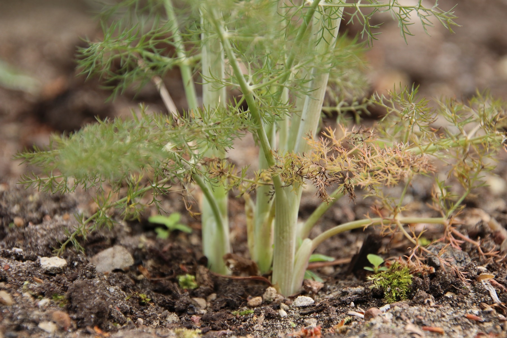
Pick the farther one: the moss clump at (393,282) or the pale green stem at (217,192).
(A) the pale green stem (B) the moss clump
(A) the pale green stem
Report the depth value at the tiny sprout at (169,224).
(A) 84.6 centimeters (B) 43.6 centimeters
(B) 43.6 centimeters
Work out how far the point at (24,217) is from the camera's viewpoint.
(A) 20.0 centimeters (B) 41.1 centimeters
(B) 41.1 centimeters
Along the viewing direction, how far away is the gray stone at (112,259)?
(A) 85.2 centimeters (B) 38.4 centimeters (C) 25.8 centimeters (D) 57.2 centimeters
(B) 38.4 centimeters
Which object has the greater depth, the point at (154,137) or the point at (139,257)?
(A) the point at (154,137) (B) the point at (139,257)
(B) the point at (139,257)
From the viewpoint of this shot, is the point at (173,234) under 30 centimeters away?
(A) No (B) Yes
(A) No
